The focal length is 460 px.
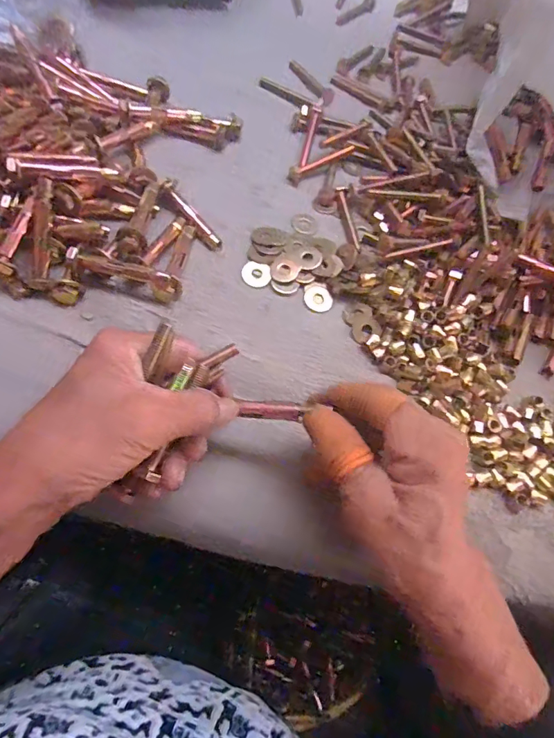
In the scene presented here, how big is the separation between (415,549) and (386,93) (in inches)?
16.79

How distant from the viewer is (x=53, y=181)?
284 mm

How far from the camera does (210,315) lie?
0.311 metres

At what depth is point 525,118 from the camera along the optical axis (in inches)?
16.03

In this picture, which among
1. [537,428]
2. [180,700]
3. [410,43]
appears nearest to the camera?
[180,700]

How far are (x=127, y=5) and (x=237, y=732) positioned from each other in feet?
1.927

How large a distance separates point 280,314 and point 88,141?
0.184 metres

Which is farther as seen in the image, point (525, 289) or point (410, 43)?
point (410, 43)

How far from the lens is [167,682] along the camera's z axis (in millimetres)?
291

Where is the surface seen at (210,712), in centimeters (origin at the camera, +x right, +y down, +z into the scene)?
(-4.0, 20.8, 27.9)

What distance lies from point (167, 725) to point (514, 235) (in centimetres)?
42.0

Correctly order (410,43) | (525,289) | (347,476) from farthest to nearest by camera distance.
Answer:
(410,43)
(525,289)
(347,476)

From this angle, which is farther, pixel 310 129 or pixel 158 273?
pixel 310 129

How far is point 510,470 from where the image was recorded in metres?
0.295

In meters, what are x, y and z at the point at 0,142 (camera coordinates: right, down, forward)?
(-0.172, -0.141, 0.287)

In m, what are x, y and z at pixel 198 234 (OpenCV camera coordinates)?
(-0.057, -0.098, 0.336)

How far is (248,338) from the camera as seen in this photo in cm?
30.7

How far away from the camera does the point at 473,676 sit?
211mm

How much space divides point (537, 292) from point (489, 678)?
272 millimetres

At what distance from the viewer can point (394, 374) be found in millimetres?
315

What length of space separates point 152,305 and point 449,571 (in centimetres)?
23.1

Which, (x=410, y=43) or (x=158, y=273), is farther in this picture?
(x=410, y=43)

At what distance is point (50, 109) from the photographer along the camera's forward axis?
0.323m
